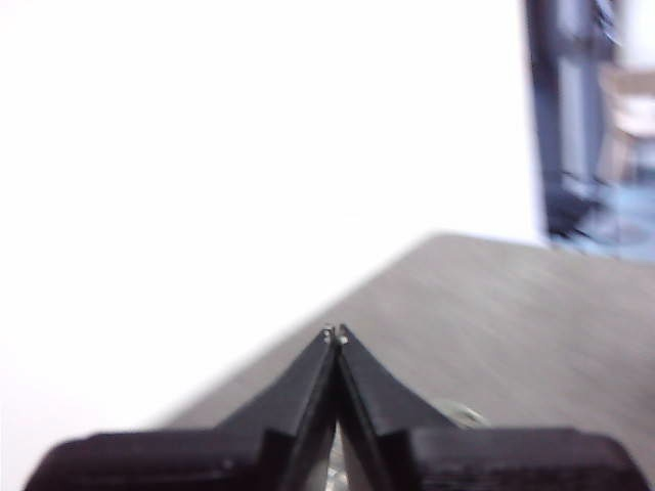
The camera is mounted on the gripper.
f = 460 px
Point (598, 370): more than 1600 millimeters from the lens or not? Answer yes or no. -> no
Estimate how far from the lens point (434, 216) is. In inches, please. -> 51.9 inches
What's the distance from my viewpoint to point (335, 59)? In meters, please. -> 0.973 meters
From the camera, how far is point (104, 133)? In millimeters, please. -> 710 millimeters
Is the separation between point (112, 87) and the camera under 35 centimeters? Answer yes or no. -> no
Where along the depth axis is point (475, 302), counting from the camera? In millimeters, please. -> 931 millimeters
